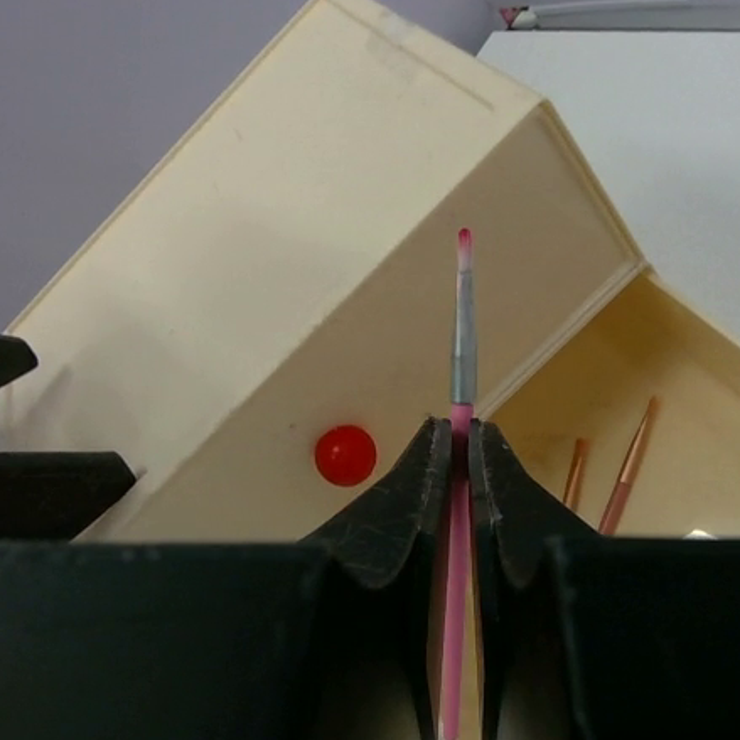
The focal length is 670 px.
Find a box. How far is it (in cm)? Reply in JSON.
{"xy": [265, 278], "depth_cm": 20.5}
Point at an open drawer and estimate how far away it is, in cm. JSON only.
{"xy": [735, 405], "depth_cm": 26.5}
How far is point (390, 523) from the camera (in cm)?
8.8
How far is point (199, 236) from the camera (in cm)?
24.3
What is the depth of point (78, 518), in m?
0.180
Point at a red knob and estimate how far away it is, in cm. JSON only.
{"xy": [344, 452], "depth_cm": 20.2}
